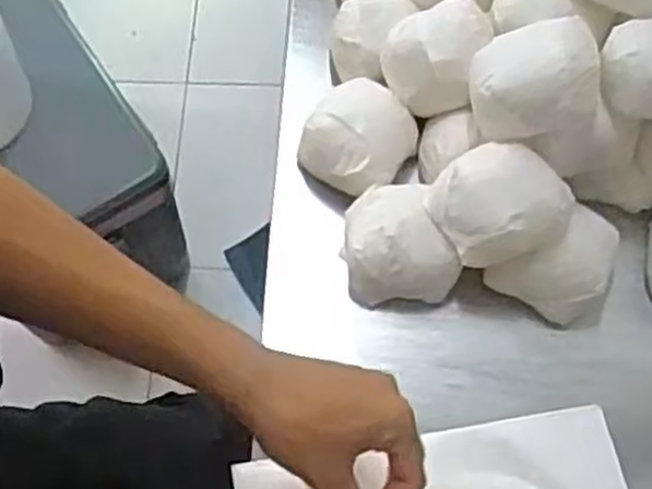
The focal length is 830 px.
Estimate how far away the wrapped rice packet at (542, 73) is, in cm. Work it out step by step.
Edges: (469, 78), (600, 78)
Physical size ~ 8.8 cm
Apparent size = 600 - 469 = 131 px
Distance from the camera = focal length * physical size / apparent size = 830 * 8.8 / 131 = 55.8 cm
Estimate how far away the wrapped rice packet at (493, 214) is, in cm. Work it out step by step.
Edges: (446, 238), (551, 168)
Physical size ~ 8.7 cm
Apparent size = sqrt((551 - 446)**2 + (238 - 168)**2) = 126 px
Distance from the camera = focal length * physical size / apparent size = 830 * 8.7 / 126 = 57.3 cm
